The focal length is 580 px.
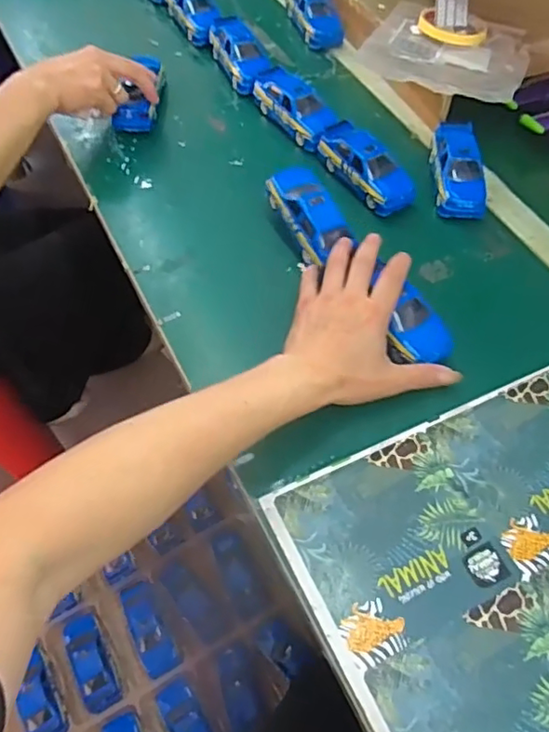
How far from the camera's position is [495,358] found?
1.752ft

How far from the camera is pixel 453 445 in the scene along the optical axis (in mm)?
485

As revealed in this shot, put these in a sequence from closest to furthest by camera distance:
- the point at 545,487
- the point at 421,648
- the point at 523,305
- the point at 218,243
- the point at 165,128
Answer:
the point at 421,648 → the point at 545,487 → the point at 523,305 → the point at 218,243 → the point at 165,128

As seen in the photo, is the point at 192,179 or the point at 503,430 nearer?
the point at 503,430

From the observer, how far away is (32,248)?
2.616 feet

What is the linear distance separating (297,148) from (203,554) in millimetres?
596

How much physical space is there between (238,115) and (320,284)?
33.2 centimetres

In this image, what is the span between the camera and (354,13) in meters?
0.81

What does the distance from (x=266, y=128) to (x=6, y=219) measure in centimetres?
40.7

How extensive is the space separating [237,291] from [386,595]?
12.94 inches

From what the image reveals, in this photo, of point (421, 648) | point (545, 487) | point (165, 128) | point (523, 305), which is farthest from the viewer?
point (165, 128)

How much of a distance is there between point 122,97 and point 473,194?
402mm

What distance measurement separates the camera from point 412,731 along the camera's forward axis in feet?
1.19

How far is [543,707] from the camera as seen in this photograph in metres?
0.37

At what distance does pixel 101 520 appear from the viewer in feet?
1.10

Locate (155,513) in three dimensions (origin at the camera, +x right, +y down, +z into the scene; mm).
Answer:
(-76, 96, 371)

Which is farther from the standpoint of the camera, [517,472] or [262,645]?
[262,645]

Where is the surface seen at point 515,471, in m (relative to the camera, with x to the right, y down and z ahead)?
(0.202, 0.088, 0.471)

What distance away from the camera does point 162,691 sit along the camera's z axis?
79.0cm

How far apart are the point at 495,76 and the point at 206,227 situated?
15.38 inches

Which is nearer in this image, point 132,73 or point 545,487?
point 545,487

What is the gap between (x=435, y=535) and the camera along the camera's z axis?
1.442 feet

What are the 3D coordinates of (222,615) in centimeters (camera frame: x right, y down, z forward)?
(-7.5, 36.5, 83.3)
